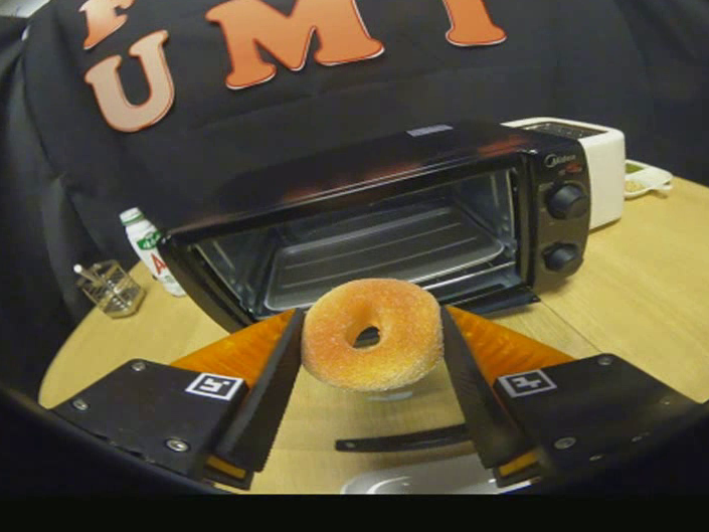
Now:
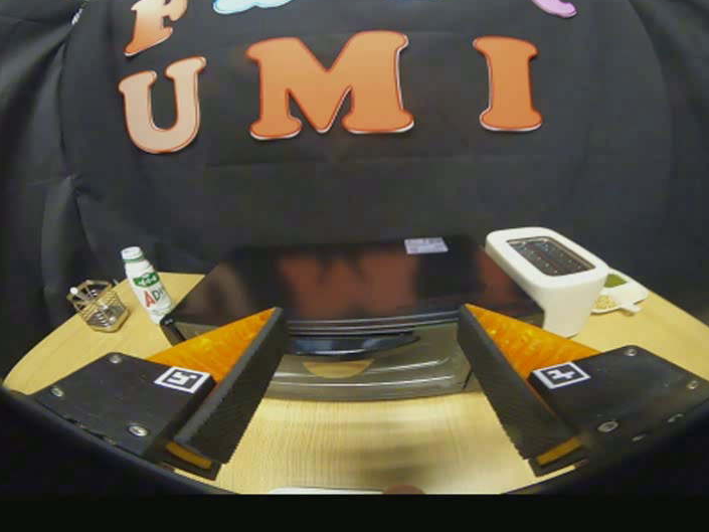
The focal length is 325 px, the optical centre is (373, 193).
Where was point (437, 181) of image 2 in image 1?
[419, 99]
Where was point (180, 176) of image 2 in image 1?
[166, 146]
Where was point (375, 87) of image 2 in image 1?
[338, 23]
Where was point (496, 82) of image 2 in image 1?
[452, 6]
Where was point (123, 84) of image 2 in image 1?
[89, 75]
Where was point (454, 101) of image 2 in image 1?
[416, 25]
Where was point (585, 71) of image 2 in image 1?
out of view
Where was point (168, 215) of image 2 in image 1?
[161, 190]
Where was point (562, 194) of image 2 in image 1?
[542, 99]
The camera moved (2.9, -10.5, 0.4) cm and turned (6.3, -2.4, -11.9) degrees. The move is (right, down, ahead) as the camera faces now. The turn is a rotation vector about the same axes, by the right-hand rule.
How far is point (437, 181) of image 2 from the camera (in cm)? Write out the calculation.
Match in image 1: (419, 99)
Lens distortion: too large to triangulate
Depth by eye: about 70.9 cm
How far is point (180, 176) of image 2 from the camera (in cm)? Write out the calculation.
Match in image 1: (166, 146)
Lens distortion: too large to triangulate
Depth by eye: about 69.5 cm
